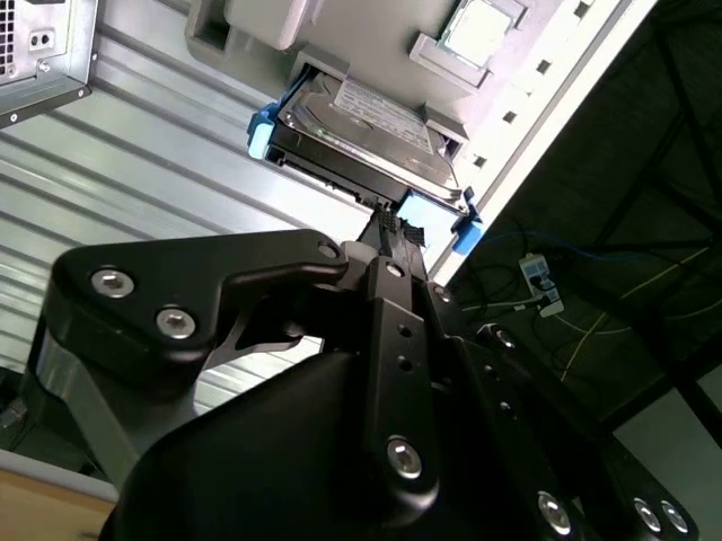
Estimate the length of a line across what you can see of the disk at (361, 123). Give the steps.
Actual size: about 9.0 cm
Endpoints: (297, 91), (450, 169)
Apparent size = sqrt((450 - 297)^2 + (169 - 91)^2) = 172 px
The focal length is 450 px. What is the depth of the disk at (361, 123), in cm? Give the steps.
Distance from the camera = focal length * actual size / apparent size = 450 * 9.0 / 172 = 23.5 cm
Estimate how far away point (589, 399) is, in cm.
164.3
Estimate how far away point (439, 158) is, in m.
0.250
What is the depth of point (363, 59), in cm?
31.4
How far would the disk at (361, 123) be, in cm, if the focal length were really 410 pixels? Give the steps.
Distance from the camera = focal length * actual size / apparent size = 410 * 9.0 / 172 = 21.5 cm
